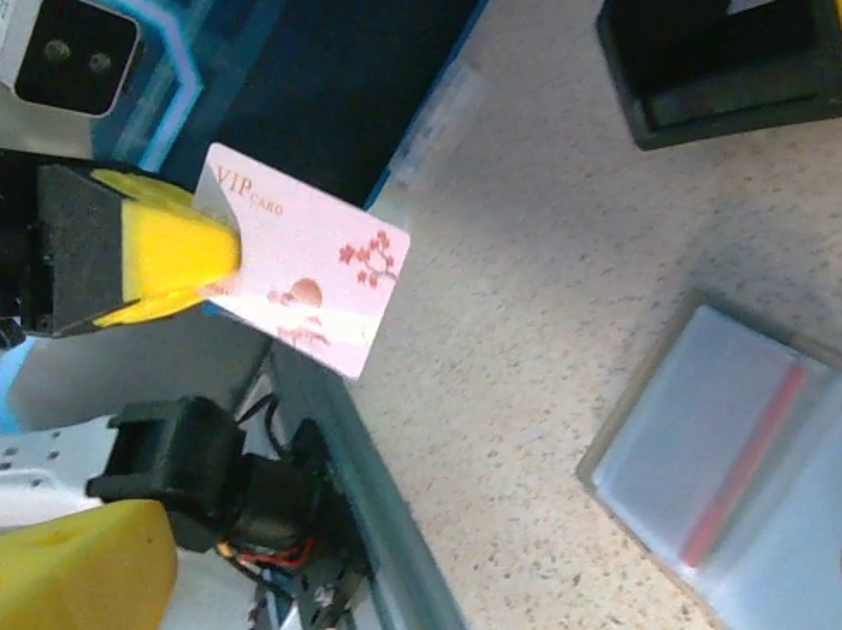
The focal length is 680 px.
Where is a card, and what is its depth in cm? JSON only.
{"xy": [312, 284], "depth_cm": 22.9}
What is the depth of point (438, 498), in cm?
40.8
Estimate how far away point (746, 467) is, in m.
0.246
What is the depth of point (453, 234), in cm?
54.3
